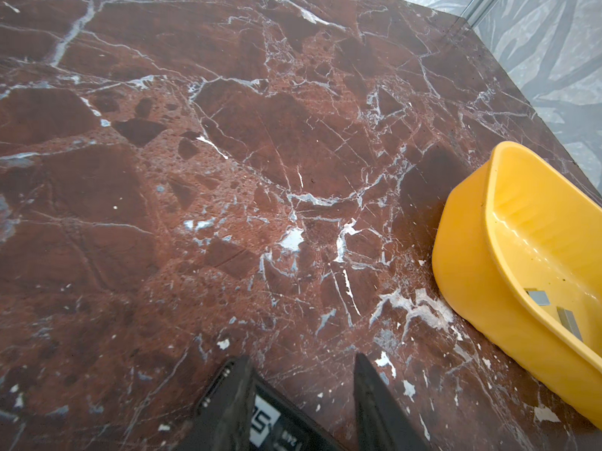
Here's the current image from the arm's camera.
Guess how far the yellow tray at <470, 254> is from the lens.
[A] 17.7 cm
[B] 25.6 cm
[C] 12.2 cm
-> A
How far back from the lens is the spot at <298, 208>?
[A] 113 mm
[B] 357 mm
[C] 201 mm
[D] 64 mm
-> C
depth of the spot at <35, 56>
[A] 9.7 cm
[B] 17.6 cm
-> B
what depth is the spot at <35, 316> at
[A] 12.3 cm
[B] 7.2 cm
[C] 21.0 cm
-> A
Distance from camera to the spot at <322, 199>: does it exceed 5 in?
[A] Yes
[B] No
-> A
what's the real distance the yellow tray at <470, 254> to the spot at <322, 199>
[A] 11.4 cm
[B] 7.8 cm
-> A
